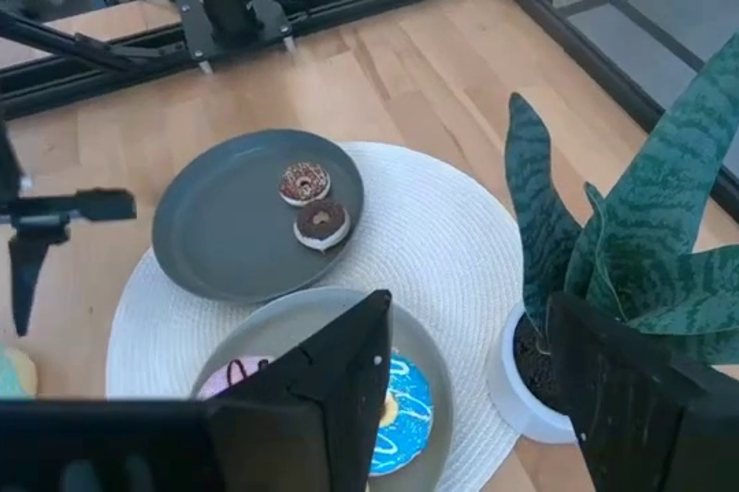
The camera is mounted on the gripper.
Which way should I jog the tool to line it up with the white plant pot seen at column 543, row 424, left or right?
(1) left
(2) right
2
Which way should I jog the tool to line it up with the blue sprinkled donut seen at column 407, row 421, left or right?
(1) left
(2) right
1
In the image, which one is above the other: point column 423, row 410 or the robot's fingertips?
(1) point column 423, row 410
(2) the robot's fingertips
2
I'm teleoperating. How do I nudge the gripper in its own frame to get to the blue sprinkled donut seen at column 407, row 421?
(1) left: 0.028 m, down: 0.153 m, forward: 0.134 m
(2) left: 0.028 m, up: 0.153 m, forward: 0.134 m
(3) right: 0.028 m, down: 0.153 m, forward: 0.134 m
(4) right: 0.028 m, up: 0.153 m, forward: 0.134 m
1
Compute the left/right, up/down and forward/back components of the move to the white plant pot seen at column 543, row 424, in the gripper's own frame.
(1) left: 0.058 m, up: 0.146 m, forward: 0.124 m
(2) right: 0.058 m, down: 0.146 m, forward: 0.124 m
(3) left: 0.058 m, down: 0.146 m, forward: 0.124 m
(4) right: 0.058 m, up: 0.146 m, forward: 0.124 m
2
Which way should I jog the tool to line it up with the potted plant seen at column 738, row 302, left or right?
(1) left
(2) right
2
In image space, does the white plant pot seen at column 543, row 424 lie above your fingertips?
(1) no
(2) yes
1
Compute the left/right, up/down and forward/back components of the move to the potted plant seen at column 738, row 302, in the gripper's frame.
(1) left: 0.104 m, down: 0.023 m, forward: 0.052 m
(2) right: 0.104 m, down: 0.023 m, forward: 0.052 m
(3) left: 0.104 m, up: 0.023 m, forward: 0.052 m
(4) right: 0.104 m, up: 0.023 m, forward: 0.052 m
2
